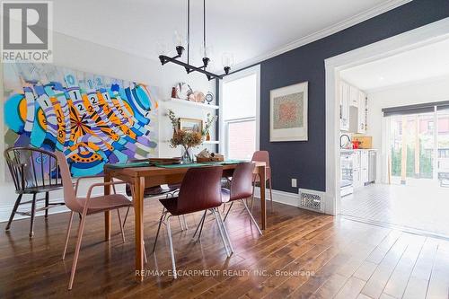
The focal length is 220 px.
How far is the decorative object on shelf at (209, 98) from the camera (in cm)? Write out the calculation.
Endpoints: (209, 91), (209, 104)
Real span ≈ 28.7 cm
Apparent span = 104 - 91 = 13 px
Depth = focal length × real span / apparent span = 220 × 28.7 / 13 = 485.7 cm
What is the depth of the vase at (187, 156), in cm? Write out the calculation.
Endpoints: (186, 146), (187, 163)
Real span ≈ 18.4 cm
Apparent span = √((187 - 186)² + (163 - 146)²) = 17 px
Depth = focal length × real span / apparent span = 220 × 18.4 / 17 = 238.1 cm
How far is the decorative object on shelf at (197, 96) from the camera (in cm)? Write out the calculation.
Endpoints: (189, 97), (204, 97)
Real span ≈ 32.1 cm
Apparent span = 204 - 189 = 15 px
Depth = focal length × real span / apparent span = 220 × 32.1 / 15 = 470.8 cm
